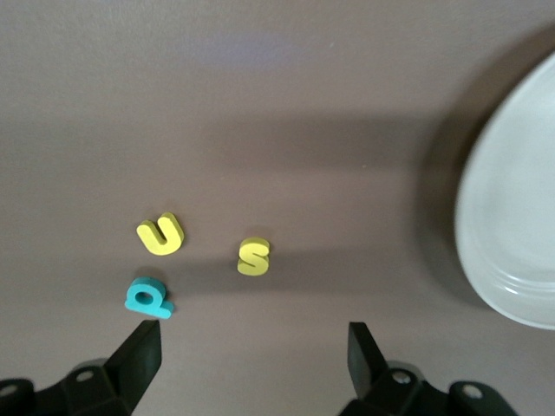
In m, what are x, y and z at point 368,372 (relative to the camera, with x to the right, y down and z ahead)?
(0.031, 0.056, 0.115)

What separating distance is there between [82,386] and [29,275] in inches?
6.34

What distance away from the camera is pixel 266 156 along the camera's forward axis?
197 mm

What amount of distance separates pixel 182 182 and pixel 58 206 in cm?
7.9

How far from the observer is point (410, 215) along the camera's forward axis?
213 millimetres

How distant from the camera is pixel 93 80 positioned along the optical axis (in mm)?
177

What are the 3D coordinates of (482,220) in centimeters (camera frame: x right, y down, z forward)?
(12.8, 0.7, 21.1)

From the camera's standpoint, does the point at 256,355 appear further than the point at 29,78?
Yes

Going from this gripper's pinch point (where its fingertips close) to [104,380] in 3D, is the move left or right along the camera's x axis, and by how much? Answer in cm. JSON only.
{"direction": "left", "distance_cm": 4.5}

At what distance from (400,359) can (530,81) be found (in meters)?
0.21

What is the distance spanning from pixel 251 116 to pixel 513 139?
0.15 meters

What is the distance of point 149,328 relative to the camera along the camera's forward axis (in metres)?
0.14

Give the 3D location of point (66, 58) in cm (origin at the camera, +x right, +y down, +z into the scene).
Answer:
(-11.1, -7.9, 17.3)

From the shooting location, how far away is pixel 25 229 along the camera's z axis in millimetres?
208

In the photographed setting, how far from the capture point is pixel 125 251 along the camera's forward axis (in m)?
0.22

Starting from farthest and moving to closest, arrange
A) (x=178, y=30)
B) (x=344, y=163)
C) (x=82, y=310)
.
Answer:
(x=82, y=310) → (x=344, y=163) → (x=178, y=30)

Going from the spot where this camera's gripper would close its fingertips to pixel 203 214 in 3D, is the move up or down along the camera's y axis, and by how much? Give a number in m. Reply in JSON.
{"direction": "up", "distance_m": 0.057}

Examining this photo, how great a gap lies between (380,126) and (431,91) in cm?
3.3

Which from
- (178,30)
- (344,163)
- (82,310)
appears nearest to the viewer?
(178,30)

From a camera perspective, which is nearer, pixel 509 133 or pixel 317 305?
pixel 509 133

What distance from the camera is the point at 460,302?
0.24 meters

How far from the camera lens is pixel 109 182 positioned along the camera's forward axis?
0.20 meters

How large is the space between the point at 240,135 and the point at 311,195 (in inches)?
2.20

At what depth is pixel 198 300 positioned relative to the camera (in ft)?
0.77

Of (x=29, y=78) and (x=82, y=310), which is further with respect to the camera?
(x=82, y=310)

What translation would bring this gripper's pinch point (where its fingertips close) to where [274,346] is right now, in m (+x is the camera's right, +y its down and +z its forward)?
(0.007, 0.044, 0.089)

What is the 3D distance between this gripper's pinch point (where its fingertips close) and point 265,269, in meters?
0.06
